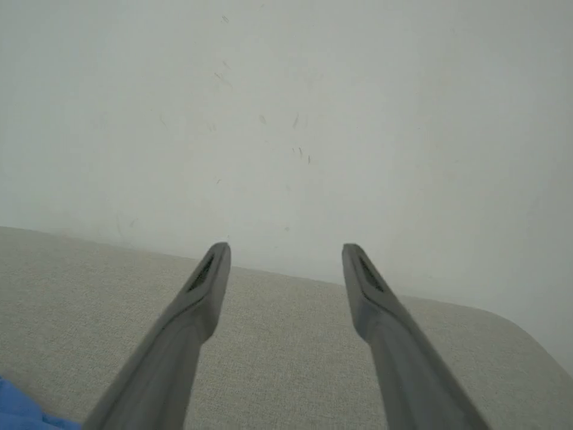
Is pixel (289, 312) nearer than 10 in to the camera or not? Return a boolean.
False
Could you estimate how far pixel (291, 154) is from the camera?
607 mm
